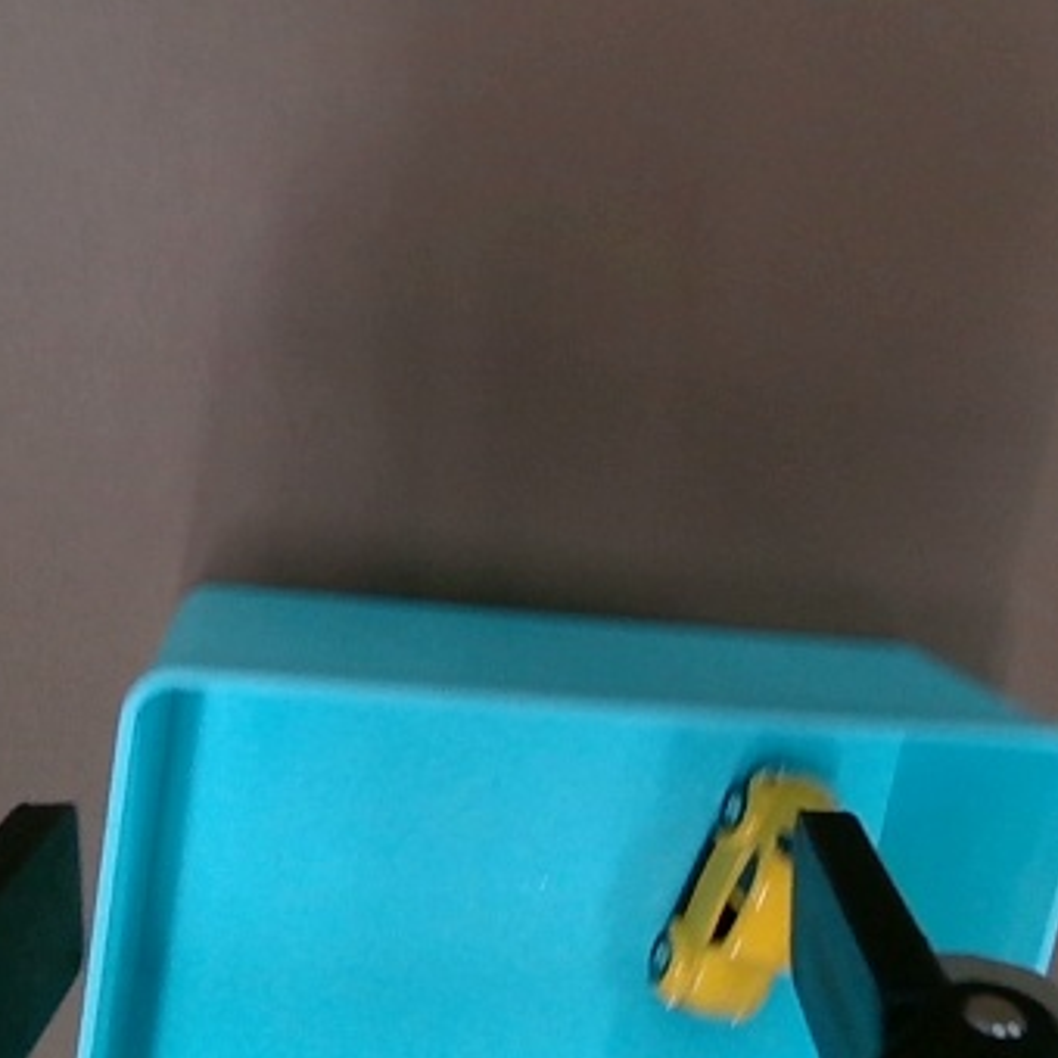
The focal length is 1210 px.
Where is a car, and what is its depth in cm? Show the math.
Pixel: (717, 963)
Edges: (693, 1012), (808, 777)
Size in pixels = sqrt((808 - 693)^2 + (1012 - 777)^2) = 262 px
Actual size: about 9.8 cm
Depth = focal length * actual size / size in pixels = 1210 * 9.8 / 262 = 45.3 cm
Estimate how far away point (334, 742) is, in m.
0.42
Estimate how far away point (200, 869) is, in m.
0.42
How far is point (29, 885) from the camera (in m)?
0.14
